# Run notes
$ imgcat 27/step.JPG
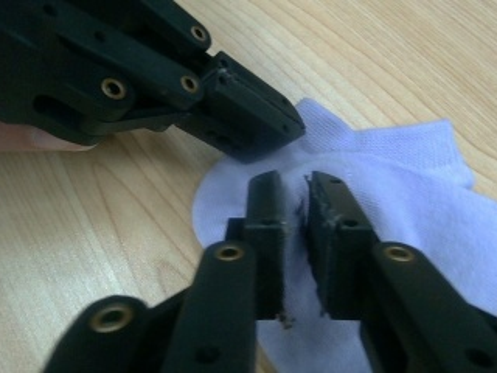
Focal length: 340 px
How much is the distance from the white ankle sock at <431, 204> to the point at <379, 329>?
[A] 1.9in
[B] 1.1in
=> [A] 1.9in
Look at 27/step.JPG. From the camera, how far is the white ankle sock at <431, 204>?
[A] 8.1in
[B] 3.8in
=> [B] 3.8in
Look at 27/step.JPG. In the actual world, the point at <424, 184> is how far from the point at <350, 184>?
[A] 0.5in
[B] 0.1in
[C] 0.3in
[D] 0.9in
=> [D] 0.9in
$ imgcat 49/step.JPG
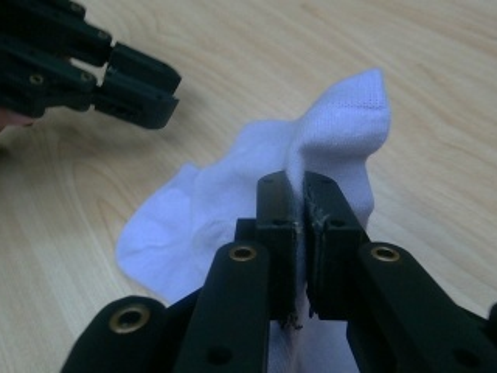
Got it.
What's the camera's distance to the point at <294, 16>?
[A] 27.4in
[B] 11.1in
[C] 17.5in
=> [B] 11.1in
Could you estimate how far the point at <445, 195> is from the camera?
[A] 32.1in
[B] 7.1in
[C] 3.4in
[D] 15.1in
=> [B] 7.1in
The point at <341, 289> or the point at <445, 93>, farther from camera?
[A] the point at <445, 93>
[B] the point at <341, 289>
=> [A] the point at <445, 93>
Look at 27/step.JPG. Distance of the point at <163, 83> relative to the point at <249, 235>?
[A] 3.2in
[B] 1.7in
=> [B] 1.7in
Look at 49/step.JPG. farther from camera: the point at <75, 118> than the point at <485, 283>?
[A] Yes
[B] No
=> [A] Yes
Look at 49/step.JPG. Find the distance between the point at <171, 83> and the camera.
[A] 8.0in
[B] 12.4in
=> [A] 8.0in
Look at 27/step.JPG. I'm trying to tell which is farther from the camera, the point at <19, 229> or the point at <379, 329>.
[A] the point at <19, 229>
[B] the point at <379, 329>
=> [A] the point at <19, 229>
